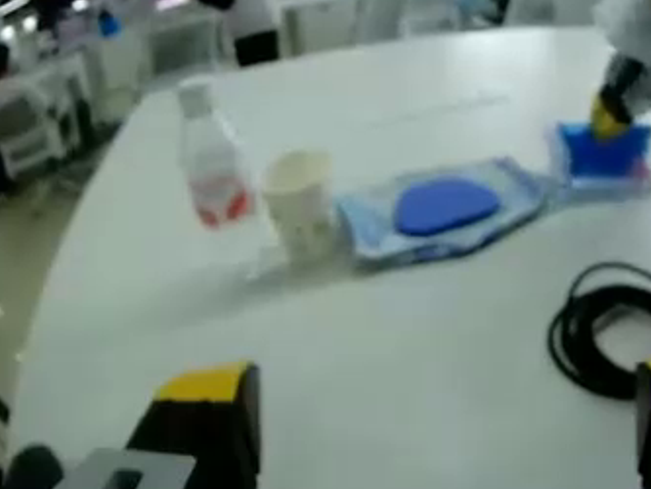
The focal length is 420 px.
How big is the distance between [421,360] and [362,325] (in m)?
0.056

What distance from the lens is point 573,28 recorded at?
1153 millimetres

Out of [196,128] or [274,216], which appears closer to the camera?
[196,128]

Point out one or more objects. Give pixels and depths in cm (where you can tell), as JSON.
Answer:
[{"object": "white table", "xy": [388, 341], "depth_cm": 29.7}, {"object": "clear plastic bottle", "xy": [212, 155]}, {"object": "coiled black cable", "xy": [624, 323]}, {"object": "paper cup", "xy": [298, 204], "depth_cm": 33.8}, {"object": "blue tissue pack", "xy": [603, 153], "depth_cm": 36.9}]

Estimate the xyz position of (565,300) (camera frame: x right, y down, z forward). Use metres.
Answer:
(0.176, 0.046, 0.271)

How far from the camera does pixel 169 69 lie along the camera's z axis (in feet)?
6.750

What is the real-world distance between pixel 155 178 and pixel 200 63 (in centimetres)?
178.2

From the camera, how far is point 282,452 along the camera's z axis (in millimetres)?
242

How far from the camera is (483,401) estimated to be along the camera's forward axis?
239 millimetres

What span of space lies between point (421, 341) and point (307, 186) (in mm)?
148

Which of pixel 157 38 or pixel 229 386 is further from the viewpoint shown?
pixel 157 38

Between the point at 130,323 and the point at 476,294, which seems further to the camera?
the point at 130,323

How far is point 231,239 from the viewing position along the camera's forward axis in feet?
1.428

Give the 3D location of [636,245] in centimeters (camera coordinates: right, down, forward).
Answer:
(28.5, 0.8, 30.8)

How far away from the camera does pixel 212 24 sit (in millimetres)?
1962

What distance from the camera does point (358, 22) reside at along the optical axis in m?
1.496

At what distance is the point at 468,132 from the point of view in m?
0.552

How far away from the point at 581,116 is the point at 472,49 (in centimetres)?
50.3
